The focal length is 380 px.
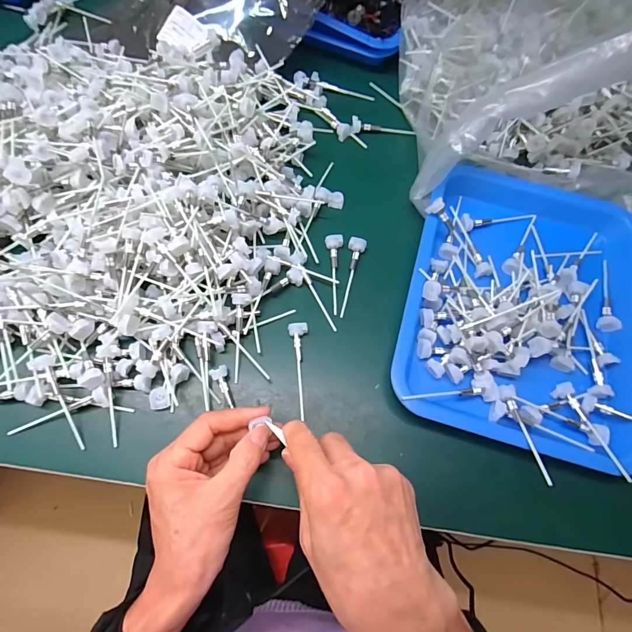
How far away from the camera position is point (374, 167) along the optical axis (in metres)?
0.482

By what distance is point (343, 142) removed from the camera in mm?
478

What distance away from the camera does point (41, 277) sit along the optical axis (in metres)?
0.343

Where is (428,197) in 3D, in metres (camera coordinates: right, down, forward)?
(0.121, -0.128, 0.410)

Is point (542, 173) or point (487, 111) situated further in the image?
point (542, 173)

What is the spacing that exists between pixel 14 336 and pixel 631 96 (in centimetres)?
73.1

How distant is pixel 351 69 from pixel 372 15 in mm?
72

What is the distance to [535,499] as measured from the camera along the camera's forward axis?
320 millimetres

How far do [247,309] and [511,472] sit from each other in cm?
27.7

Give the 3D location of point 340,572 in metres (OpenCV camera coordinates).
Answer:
(0.013, 0.138, 0.204)

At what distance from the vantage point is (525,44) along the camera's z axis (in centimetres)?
43.7

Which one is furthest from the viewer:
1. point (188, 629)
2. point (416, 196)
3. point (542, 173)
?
point (542, 173)

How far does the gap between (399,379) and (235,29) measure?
503 millimetres

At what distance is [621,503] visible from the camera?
0.330 meters

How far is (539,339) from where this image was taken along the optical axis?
0.344 meters

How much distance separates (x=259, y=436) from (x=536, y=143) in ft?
1.448

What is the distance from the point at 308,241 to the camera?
408 mm

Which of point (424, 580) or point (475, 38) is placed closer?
point (424, 580)

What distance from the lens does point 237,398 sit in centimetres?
34.7

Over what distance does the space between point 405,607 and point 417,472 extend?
0.147 meters

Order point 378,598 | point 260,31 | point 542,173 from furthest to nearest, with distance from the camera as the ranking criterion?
1. point 260,31
2. point 542,173
3. point 378,598

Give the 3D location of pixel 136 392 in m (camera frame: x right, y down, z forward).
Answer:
(-0.164, 0.070, 0.348)
